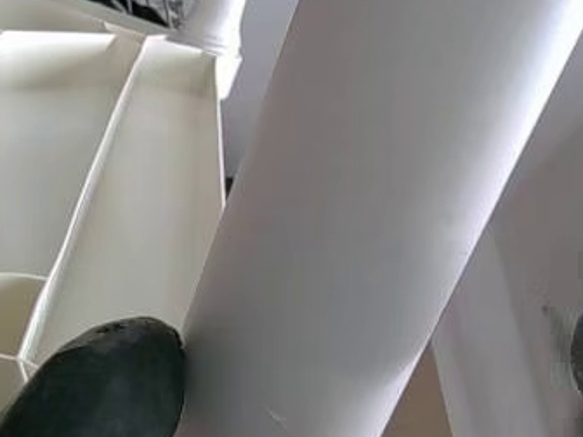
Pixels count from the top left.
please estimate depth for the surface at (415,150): 3.2 in
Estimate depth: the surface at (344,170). 3.2 in
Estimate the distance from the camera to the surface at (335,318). 3.4 in
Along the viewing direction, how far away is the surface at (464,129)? 3.2 in
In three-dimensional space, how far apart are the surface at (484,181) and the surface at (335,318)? 1.0 in
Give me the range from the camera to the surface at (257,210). 3.5 in
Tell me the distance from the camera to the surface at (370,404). 3.8 in
